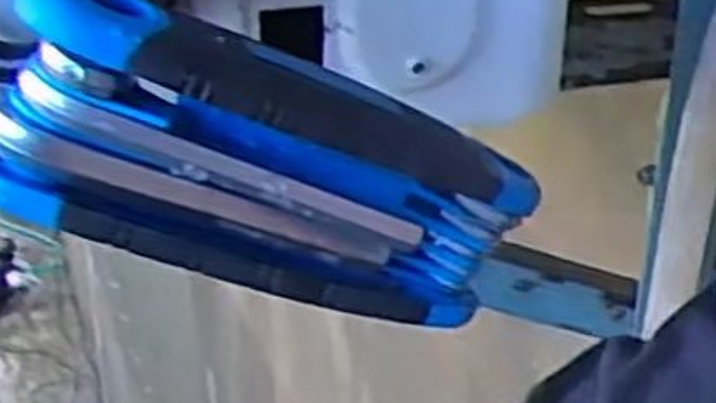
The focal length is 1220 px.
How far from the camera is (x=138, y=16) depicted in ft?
0.720

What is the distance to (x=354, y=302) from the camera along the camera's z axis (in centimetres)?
24.5

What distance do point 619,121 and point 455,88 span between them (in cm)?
32.0

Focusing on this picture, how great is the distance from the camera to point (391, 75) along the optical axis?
0.339 meters

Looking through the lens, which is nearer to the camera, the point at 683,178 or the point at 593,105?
the point at 683,178

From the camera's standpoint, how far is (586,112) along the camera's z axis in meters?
0.661

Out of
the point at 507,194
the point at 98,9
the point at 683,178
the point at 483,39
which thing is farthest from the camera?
the point at 683,178

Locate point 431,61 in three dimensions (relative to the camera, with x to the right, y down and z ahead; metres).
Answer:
(0.020, -0.039, 0.339)

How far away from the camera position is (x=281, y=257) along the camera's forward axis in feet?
0.776

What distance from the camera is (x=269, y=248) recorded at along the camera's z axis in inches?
9.28

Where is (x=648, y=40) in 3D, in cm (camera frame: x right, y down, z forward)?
(11.7, -6.5, 48.9)

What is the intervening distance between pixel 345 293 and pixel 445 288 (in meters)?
0.024

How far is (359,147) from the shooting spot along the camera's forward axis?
0.239m

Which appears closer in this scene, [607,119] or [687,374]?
[687,374]

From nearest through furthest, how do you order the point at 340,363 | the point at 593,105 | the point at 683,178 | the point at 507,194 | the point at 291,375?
the point at 507,194, the point at 683,178, the point at 593,105, the point at 340,363, the point at 291,375

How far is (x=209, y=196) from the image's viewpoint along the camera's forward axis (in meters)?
0.228

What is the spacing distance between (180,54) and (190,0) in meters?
0.104

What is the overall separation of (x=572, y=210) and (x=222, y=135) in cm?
52.9

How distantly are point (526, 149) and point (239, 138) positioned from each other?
0.514 m

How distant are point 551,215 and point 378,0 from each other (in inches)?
16.89

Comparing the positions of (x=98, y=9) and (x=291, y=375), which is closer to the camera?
(x=98, y=9)

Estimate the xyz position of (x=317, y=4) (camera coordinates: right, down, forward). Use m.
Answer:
(-0.011, -0.052, 0.327)

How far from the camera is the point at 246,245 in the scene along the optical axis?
0.772 feet
